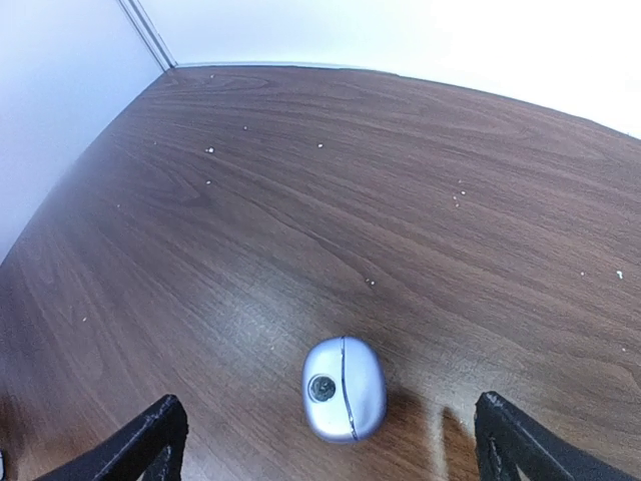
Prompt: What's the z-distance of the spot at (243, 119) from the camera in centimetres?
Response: 39.0 cm

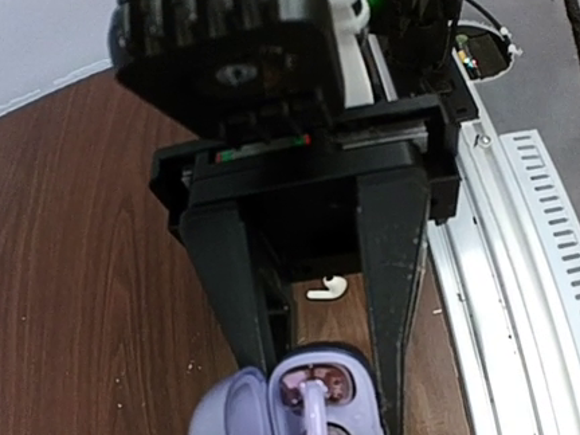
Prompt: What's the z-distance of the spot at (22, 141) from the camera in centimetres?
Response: 56.7 cm

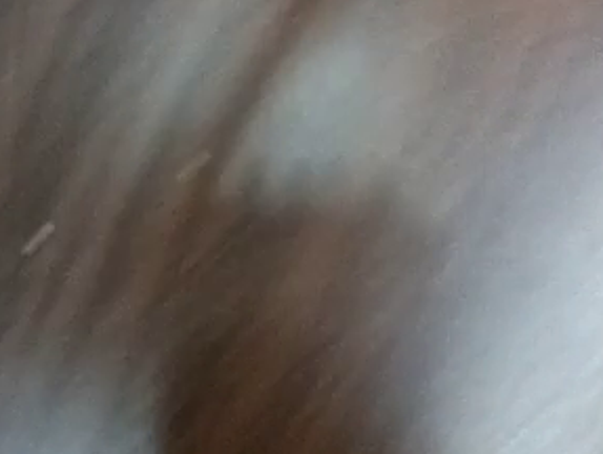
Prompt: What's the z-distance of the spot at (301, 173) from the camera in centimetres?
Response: 8.9 cm

